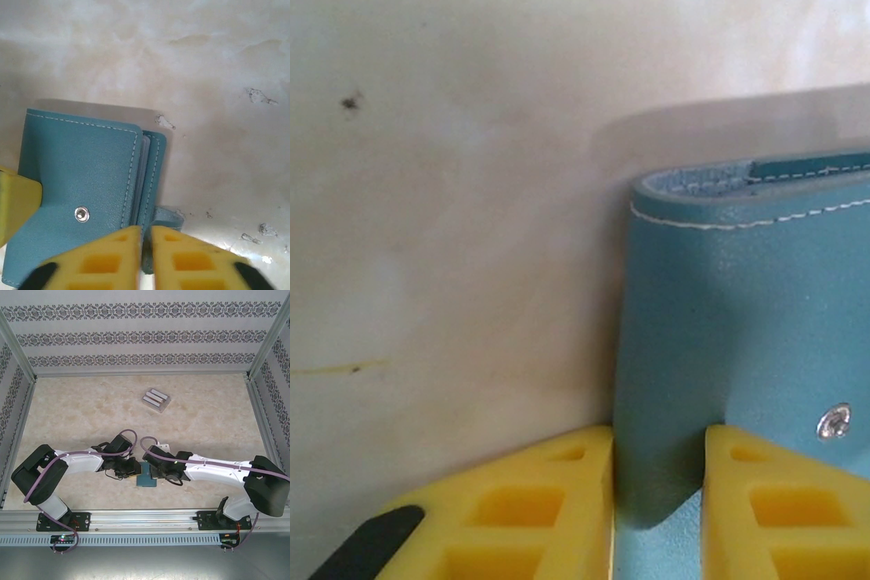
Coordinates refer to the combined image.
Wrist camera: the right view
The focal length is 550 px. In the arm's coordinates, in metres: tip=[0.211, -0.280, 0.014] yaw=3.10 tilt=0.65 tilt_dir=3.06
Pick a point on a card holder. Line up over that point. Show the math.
Card holder: pixel (799, 318)
Where the gripper would land: (656, 451)
Gap right in the image: about 0.019 m
Gap up in the image: about 0.026 m
Image right, in the arm's axes = (cos(yaw), sin(yaw)) = (cos(3.10), sin(3.10)) = (-0.999, 0.042)
Image up, in the arm's axes = (-sin(yaw), cos(yaw)) = (-0.042, -0.999)
Move = gap right * image right + gap up * image up = 0.019 * (-0.999, 0.042) + 0.026 * (-0.042, -0.999) = (-0.020, -0.025) m
Target = tip + move = (0.211, -0.280) + (-0.020, -0.025) = (0.191, -0.305) m
Length of the move = sqrt((-0.020)^2 + (-0.025)^2) = 0.032 m
Lined up to begin with (within 0.02 m)? 0.032 >= 0.02, so no
